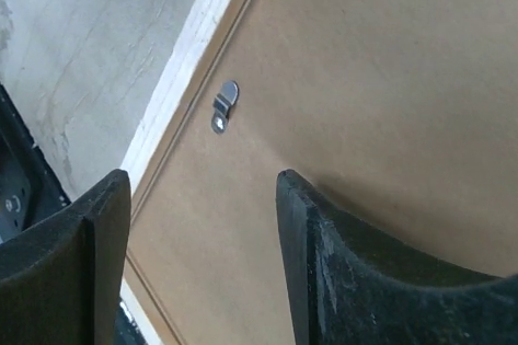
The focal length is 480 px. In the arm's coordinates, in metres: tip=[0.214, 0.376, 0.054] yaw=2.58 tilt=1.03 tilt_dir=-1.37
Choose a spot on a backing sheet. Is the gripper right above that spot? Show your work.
Backing sheet: at (447, 24)
Going straight down, the gripper lands at: (278, 157)
Error right in the picture ≈ 0.055 m
Error up in the picture ≈ 0.048 m
Picture right, in the arm's axes = (cos(yaw), sin(yaw)) = (cos(2.58), sin(2.58)) = (-0.846, 0.533)
Picture up, in the arm's axes = (-sin(yaw), cos(yaw)) = (-0.533, -0.846)
Move = error right × picture right + error up × picture up = 0.055 × (-0.846, 0.533) + 0.048 × (-0.533, -0.846) = (-0.072, -0.011) m
New position = tip + move = (0.214, 0.376) + (-0.072, -0.011) = (0.142, 0.365) m
Distance to move = √((-0.072)² + (-0.011)²) = 0.073 m
Lined up (within 0.02 m)? 0.073 ≥ 0.02, so no
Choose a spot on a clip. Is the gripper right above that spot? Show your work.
Clip: at (223, 105)
Going straight down, the gripper lands at: (278, 157)
Error right in the picture ≈ -0.024 m
Error up in the picture ≈ 0.017 m
Picture right, in the arm's axes = (cos(yaw), sin(yaw)) = (cos(2.58), sin(2.58)) = (-0.846, 0.533)
Picture up, in the arm's axes = (-sin(yaw), cos(yaw)) = (-0.533, -0.846)
Move = error right × picture right + error up × picture up = -0.024 × (-0.846, 0.533) + 0.017 × (-0.533, -0.846) = (0.011, -0.027) m
New position = tip + move = (0.214, 0.376) + (0.011, -0.027) = (0.225, 0.349) m
Distance to move = √(0.011² + (-0.027)²) = 0.029 m
Lined up (within 0.02 m)? 0.029 ≥ 0.02, so no
